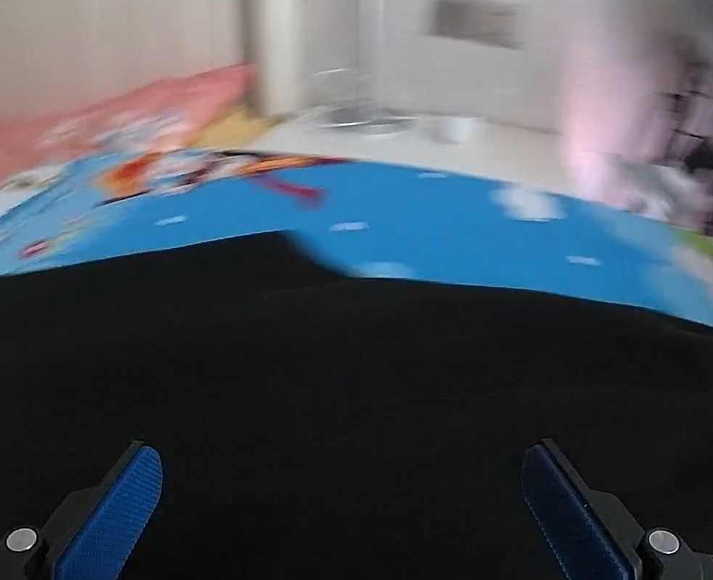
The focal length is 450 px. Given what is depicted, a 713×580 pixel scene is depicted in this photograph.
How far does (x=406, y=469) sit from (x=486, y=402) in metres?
0.054

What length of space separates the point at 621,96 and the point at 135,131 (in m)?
0.862

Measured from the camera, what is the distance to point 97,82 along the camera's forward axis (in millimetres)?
916

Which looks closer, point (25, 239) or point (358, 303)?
point (358, 303)

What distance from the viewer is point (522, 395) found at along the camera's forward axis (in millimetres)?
212

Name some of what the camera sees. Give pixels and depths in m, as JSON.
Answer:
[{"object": "colourful cartoon blanket", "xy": [410, 212], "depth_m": 0.408}, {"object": "black pants", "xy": [301, 394], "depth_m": 0.216}]

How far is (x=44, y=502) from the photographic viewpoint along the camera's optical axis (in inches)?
6.31

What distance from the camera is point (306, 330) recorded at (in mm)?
245

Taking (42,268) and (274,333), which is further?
(42,268)

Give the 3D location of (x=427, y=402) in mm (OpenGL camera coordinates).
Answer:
(35, -54, -211)

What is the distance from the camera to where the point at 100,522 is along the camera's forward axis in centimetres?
7.2

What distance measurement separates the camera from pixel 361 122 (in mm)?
718

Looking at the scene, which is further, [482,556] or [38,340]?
[38,340]

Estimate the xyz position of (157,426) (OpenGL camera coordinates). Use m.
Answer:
(-0.100, -0.067, -0.202)

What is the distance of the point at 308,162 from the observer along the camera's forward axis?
19.82 inches

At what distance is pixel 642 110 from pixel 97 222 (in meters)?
0.905

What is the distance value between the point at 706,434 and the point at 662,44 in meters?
0.775

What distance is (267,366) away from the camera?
0.230m
